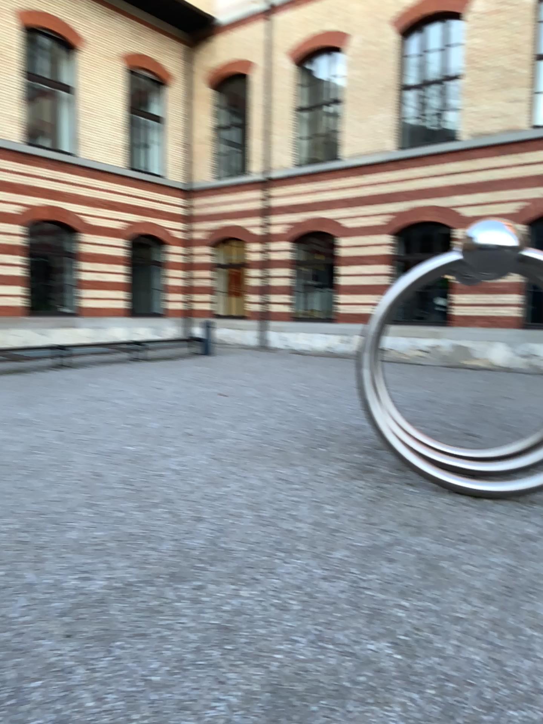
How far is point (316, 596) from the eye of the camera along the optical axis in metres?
3.12

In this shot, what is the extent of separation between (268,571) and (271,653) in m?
0.75

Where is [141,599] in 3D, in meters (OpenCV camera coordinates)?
(-0.66, 1.25, 3.04)

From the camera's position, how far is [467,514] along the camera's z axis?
4352 mm

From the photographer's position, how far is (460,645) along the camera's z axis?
8.91 ft

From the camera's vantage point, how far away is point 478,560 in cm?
359

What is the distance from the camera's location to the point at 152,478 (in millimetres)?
4941

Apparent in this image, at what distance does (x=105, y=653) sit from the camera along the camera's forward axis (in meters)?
2.60

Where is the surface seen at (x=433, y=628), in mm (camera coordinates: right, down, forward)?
(774, 1305, 2848)

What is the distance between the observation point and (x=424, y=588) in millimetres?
3229

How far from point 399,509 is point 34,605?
8.55 ft

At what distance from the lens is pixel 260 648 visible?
267cm

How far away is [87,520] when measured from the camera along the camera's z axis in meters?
4.05

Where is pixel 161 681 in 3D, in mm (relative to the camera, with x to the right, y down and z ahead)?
(-445, 1334, 2434)
